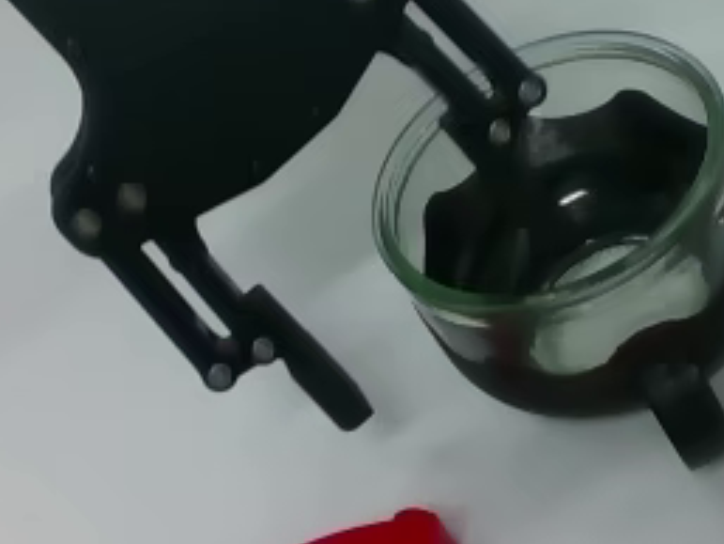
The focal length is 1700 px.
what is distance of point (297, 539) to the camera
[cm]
37.1

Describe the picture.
A black two-fingered gripper has one finger inside a round glass vessel with a dark holder, on a pale surface with part of a red object at the bottom edge.

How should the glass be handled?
Gently, without squeezing hard.

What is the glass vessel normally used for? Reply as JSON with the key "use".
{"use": "holding liquids"}

